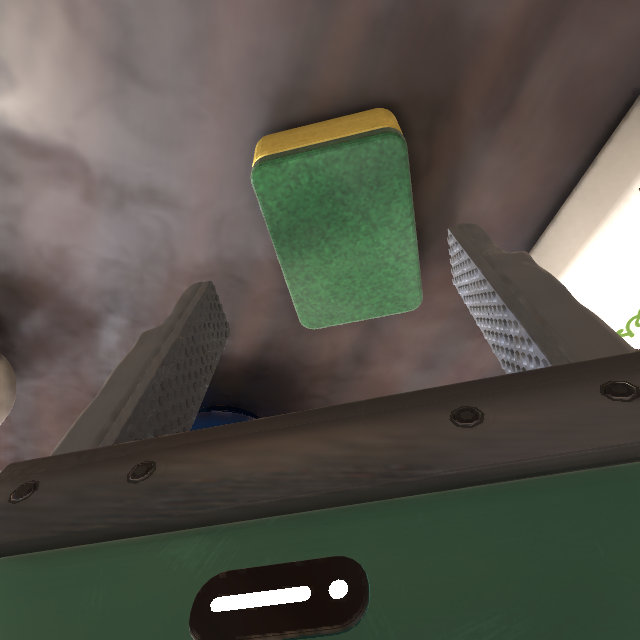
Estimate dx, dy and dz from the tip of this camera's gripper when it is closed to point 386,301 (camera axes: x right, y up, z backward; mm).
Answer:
(29, -5, -53)

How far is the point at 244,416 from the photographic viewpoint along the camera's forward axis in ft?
1.03

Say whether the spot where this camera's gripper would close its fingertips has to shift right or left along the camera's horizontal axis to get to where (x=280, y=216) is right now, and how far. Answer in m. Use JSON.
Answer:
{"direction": "left", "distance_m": 0.022}

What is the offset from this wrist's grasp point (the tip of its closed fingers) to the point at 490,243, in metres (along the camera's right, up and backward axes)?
(0.050, 0.010, 0.034)

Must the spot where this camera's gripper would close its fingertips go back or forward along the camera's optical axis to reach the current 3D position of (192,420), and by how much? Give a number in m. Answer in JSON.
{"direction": "back", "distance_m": 0.042}

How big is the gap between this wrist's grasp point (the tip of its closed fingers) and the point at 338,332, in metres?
0.11

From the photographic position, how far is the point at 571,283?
0.22 m

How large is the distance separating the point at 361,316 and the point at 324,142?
9.1 centimetres

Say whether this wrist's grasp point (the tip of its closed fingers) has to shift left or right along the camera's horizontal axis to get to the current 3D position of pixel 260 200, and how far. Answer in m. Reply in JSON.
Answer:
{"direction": "left", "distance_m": 0.030}

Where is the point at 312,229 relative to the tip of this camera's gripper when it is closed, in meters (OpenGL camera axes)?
(-0.008, 0.025, -0.024)

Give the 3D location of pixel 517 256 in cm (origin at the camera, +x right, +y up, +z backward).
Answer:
(5.7, 1.8, -13.5)

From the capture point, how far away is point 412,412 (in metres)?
0.07

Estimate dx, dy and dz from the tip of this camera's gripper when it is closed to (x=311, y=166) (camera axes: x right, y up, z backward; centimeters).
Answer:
(-0.8, 4.7, -0.4)

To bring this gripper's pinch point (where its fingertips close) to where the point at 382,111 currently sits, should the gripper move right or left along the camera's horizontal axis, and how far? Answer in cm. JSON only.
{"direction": "right", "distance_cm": 2.2}

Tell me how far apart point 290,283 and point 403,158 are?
0.256 ft

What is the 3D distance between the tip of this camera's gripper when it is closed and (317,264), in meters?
0.04

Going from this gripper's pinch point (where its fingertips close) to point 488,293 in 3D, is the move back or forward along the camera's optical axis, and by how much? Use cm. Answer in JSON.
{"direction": "back", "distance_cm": 5.7}

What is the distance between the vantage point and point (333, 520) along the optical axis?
0.185 feet

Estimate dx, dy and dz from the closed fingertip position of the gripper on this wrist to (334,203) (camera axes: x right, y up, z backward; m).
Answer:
(0.001, 0.035, -0.016)

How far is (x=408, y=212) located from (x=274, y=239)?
0.198 ft
